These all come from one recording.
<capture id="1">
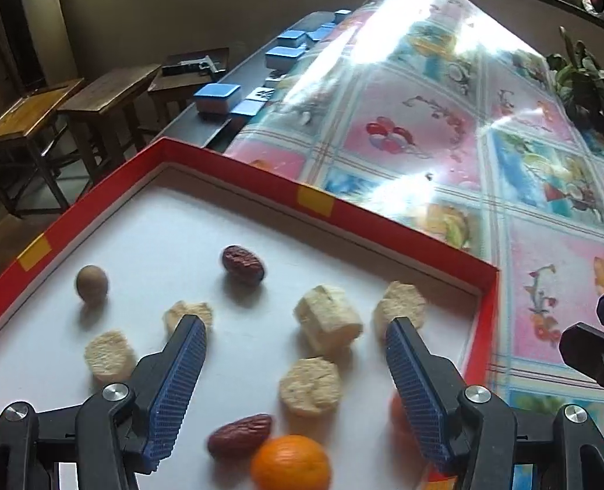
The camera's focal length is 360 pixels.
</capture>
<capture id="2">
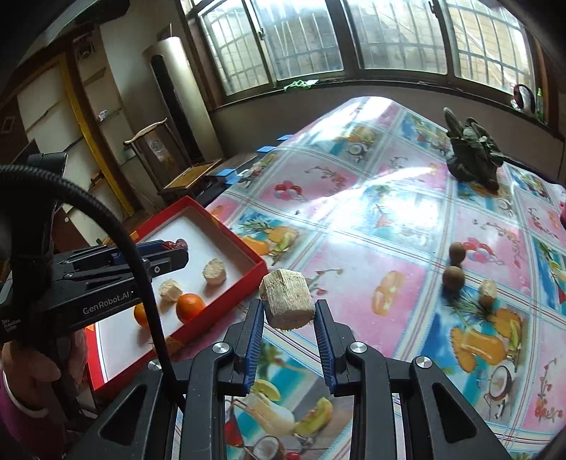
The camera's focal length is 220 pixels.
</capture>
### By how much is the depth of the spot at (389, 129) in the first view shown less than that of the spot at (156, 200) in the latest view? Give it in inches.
57.8 inches.

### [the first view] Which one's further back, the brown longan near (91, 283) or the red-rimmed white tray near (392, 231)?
The red-rimmed white tray.

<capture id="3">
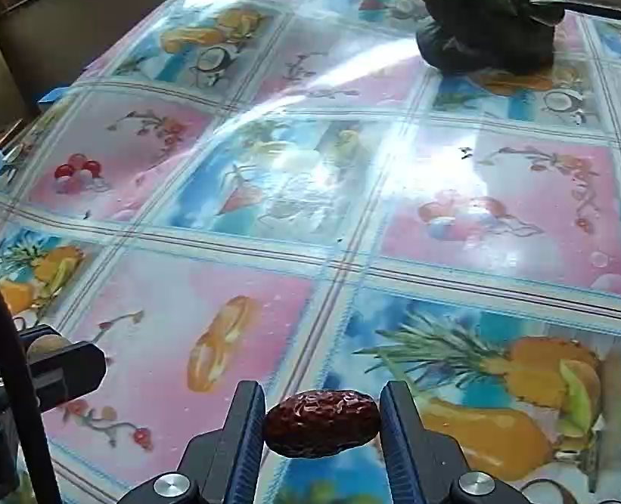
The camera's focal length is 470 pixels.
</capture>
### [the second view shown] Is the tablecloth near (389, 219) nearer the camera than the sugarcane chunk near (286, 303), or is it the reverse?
The sugarcane chunk.

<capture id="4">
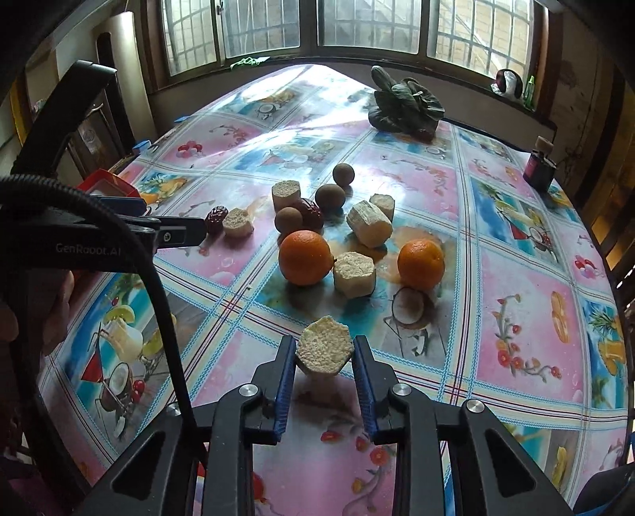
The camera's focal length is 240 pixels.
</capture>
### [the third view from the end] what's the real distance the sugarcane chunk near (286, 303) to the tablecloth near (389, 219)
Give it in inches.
8.5 inches.

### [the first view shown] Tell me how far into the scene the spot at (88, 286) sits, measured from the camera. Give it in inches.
6.9 inches.

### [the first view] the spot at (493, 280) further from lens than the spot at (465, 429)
Yes.

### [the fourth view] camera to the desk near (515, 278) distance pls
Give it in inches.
6.5 inches.

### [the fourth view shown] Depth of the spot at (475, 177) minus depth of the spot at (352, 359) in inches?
6.0 inches.

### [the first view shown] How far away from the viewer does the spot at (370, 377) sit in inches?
6.8 inches.

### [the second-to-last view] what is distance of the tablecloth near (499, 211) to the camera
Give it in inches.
9.2 inches.

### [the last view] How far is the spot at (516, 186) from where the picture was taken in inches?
10.5 inches.

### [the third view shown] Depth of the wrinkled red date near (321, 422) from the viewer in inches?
4.4 inches.

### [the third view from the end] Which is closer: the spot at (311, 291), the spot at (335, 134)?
The spot at (311, 291).

